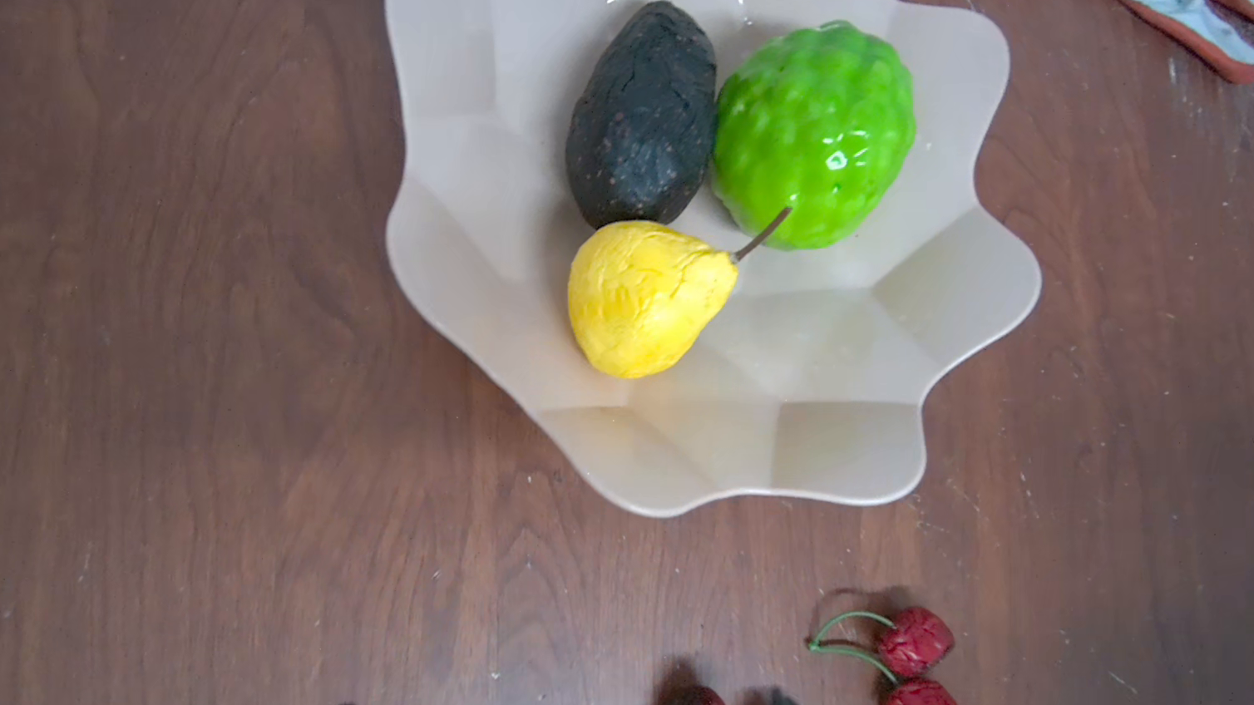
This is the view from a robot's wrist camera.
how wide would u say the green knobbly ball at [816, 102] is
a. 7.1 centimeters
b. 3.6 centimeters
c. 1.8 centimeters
a. 7.1 centimeters

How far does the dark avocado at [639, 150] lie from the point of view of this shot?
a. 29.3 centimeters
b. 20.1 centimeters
b. 20.1 centimeters

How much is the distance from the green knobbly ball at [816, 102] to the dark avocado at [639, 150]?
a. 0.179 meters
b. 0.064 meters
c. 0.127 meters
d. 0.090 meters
b. 0.064 meters

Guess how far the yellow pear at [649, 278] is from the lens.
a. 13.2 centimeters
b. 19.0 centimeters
b. 19.0 centimeters

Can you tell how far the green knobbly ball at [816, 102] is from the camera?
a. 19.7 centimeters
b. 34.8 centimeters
a. 19.7 centimeters

